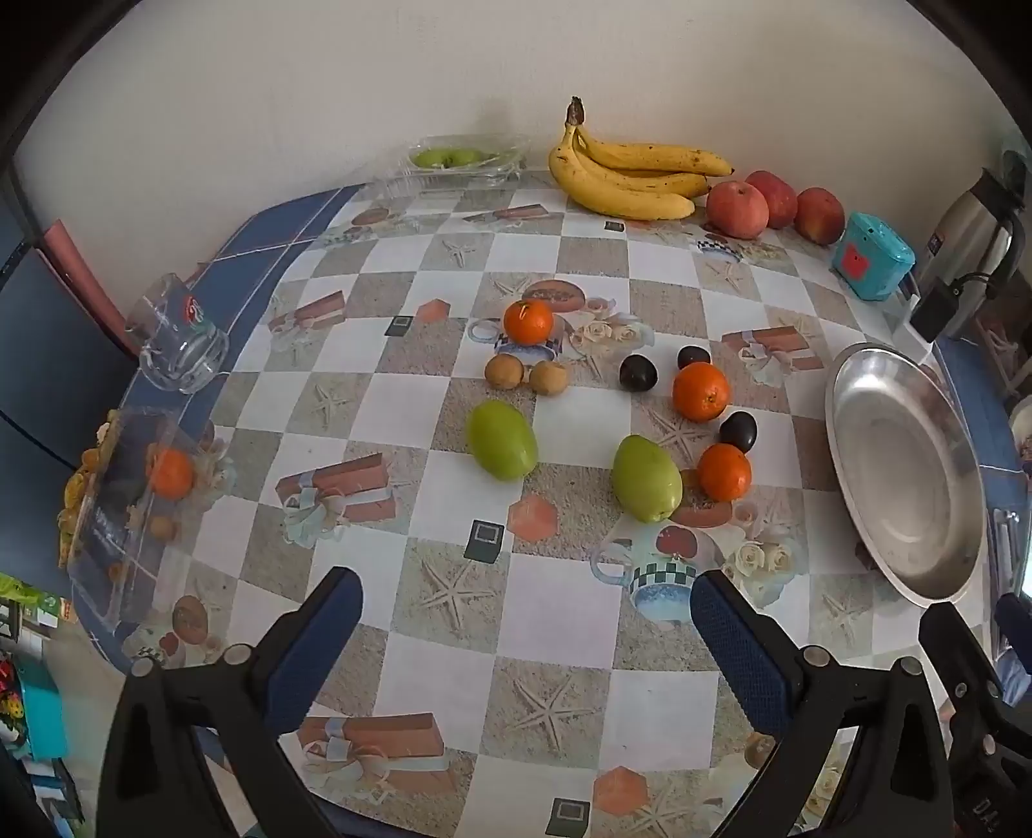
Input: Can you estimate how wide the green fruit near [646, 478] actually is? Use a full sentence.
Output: The width of the green fruit near [646, 478] is 4.6 centimeters.
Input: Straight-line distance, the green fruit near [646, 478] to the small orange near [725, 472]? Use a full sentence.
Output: A straight line from the green fruit near [646, 478] to the small orange near [725, 472] would be 5.3 centimeters long.
